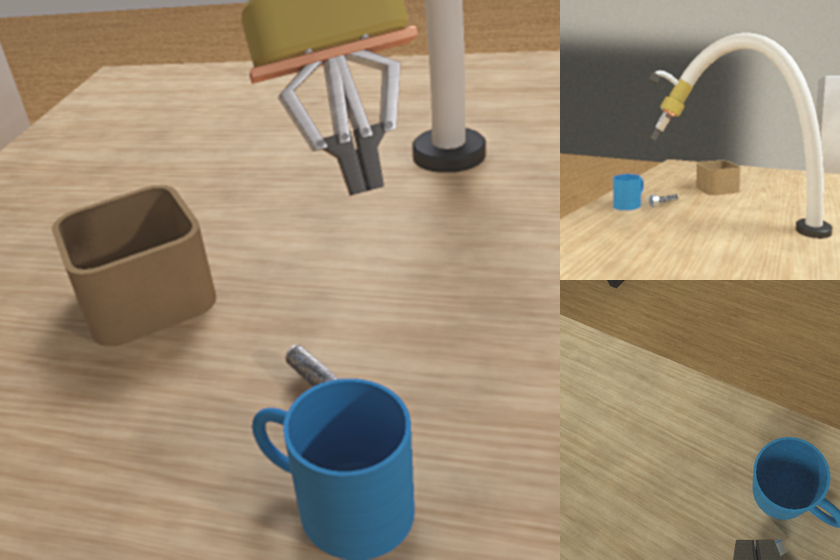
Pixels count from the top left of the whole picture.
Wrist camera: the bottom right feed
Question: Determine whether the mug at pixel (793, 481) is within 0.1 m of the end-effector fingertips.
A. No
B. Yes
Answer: A

